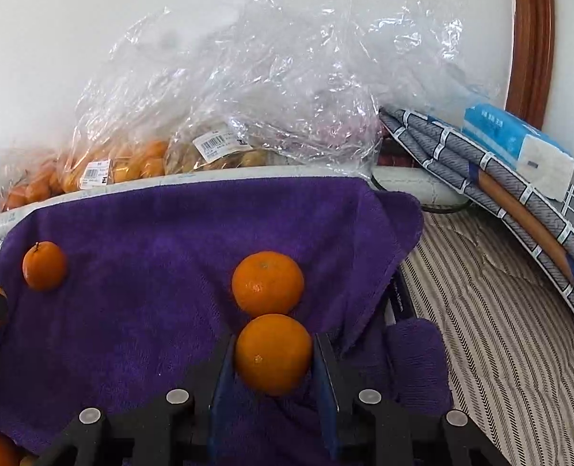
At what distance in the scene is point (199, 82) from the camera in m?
0.30

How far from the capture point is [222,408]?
73 millimetres

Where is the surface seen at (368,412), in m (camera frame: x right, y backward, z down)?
(0.023, -0.066, 0.047)

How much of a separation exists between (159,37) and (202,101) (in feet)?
0.39

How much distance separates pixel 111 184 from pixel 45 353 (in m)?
0.19

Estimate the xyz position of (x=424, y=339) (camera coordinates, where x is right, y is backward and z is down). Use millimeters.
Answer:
(63, -116, 46)

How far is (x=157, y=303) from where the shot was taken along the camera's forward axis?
171 millimetres

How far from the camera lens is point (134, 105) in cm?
30.7

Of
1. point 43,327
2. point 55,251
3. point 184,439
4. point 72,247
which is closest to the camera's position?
point 184,439

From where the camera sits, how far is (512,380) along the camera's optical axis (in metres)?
0.12

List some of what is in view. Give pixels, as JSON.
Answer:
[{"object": "folded checked cloth", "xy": [553, 238]}, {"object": "blue tissue pack", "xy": [515, 148]}]

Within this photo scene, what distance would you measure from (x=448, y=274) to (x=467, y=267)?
0.073 feet

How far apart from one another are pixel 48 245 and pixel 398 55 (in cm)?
30.6

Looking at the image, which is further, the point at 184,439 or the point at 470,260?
the point at 470,260

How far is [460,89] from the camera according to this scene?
0.542ft

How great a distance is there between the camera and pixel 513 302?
167 mm

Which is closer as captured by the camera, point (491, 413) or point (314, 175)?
point (491, 413)

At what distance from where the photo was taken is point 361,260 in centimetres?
17.2
